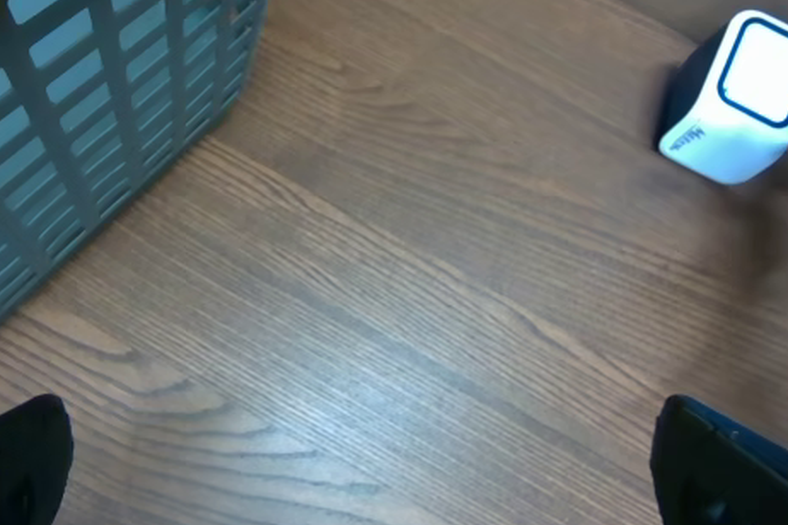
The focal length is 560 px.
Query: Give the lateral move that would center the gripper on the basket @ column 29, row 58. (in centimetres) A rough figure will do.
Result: 11cm left
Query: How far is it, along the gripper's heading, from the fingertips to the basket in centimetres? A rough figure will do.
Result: 12cm
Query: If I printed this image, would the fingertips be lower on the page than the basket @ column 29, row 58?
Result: Yes
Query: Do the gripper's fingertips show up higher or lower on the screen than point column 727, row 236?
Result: Lower
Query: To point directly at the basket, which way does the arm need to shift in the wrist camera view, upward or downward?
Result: Up
